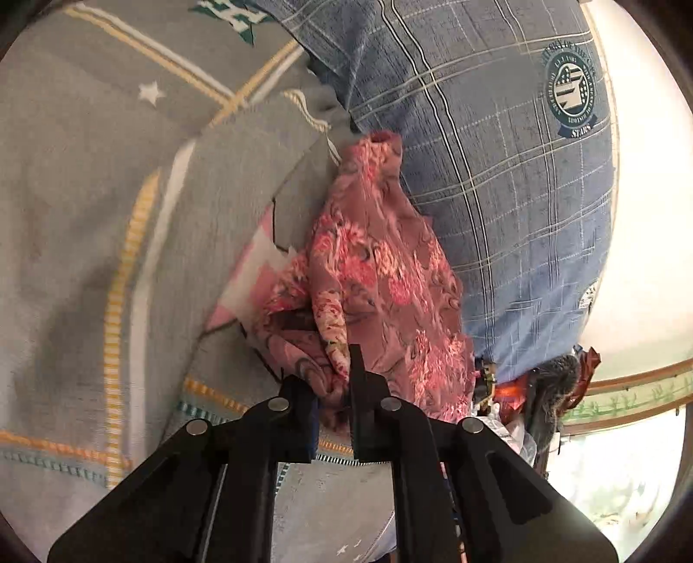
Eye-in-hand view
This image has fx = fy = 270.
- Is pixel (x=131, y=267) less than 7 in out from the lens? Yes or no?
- yes
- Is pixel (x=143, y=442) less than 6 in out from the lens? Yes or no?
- yes
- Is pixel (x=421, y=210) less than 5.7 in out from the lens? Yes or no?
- no
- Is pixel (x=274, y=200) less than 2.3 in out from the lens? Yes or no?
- no
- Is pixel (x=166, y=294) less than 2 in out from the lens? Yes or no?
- no
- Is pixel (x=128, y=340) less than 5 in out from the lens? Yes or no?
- yes
